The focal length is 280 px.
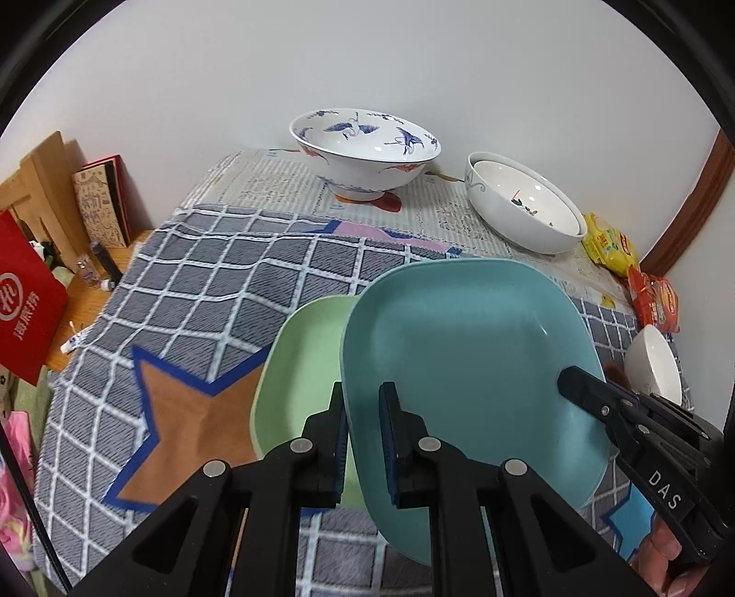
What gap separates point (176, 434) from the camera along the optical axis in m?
0.142

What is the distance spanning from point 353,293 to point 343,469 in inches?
6.55

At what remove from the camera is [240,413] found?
0.161 metres

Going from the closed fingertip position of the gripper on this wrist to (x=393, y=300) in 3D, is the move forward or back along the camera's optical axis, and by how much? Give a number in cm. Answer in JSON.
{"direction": "forward", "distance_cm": 2.1}

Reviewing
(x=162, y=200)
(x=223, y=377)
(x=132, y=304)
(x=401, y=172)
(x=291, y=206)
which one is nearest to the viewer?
(x=223, y=377)

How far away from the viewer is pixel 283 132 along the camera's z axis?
360 millimetres

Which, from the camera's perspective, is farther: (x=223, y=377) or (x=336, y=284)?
(x=336, y=284)

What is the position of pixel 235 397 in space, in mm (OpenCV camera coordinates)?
(-83, 50, 165)

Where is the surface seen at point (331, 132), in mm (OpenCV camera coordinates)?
(-43, -259, 327)

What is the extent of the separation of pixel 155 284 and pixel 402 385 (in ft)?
0.764

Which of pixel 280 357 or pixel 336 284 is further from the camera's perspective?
pixel 336 284

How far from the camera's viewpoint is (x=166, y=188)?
424 millimetres

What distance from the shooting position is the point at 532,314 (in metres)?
0.154

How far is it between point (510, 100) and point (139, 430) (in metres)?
0.566

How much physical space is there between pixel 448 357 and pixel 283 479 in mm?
110

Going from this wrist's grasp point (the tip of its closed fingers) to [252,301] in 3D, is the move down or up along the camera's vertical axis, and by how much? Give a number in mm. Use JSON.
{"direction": "up", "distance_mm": 49}

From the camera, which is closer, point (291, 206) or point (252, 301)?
point (252, 301)

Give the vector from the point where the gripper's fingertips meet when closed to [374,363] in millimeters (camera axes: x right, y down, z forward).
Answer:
(6, -13, 6)

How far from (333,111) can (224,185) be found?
17.9 centimetres

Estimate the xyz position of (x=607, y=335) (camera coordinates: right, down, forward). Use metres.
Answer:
(0.320, 0.021, 0.268)

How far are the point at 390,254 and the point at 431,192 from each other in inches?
7.26

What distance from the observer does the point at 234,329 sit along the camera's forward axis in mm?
183

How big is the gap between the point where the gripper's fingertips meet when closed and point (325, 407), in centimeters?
6.5

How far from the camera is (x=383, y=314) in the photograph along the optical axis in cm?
14.9

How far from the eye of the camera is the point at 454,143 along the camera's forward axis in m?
0.364

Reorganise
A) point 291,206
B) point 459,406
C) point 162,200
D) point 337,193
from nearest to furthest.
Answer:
point 459,406
point 291,206
point 337,193
point 162,200

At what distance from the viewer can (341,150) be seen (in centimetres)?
34.7
